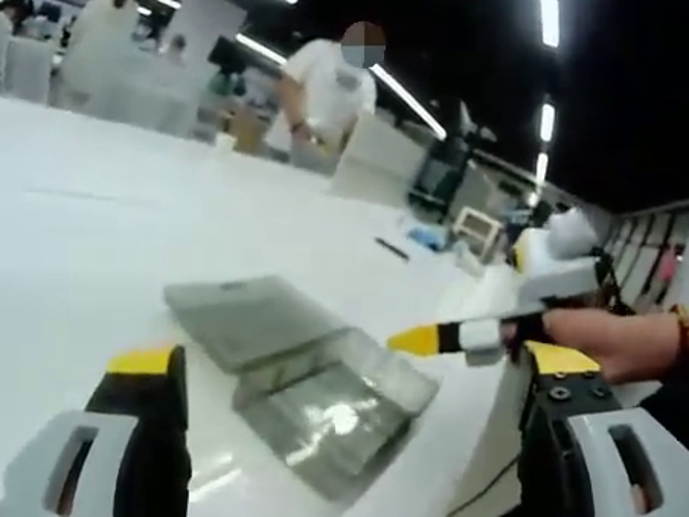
Where along the depth axis is the spot at pixel <253, 8>, counting from the camera? I need it in cm. Answer: The spot at pixel <253, 8> has a depth from the camera of 392 cm.
please estimate depth for the spot at pixel <447, 241>
I need it in cm. Answer: In camera coordinates, the spot at pixel <447, 241> has a depth of 131 cm.
How far off is the spot at pixel <534, 433> from whoever took this picture? I need it in cm. Answer: From the viewpoint of this photo, the spot at pixel <534, 433> is 7 cm away.
